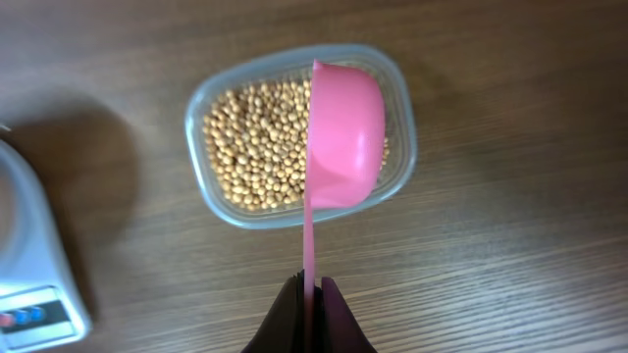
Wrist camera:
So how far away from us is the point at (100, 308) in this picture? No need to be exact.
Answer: 12 inches
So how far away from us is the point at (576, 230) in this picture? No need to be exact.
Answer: 12 inches
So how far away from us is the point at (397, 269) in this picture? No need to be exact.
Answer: 12 inches
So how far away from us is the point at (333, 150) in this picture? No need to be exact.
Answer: 5 inches
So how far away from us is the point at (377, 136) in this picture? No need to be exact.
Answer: 5 inches
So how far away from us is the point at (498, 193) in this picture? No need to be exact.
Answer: 12 inches
